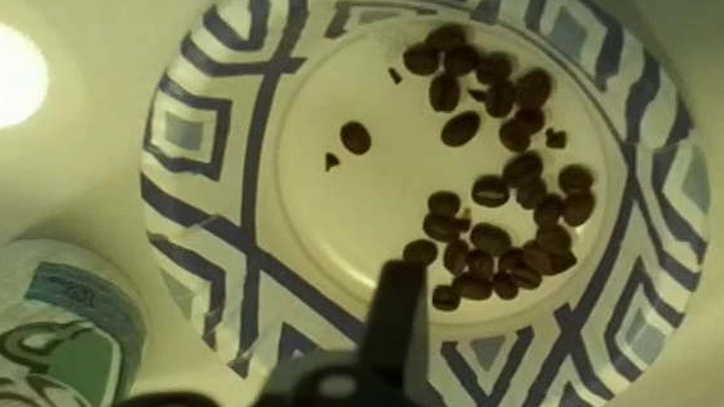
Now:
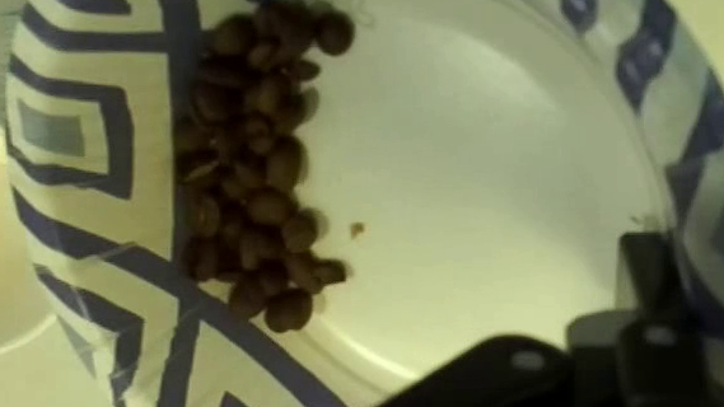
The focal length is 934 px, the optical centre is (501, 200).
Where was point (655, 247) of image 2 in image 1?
on the gripper
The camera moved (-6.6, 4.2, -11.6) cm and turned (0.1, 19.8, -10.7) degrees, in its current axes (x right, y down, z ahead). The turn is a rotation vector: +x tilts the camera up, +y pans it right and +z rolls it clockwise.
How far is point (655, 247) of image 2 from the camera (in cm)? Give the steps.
Match in image 1: it moves with the camera, so can't triangulate
Estimated depth ~ 15.8 cm
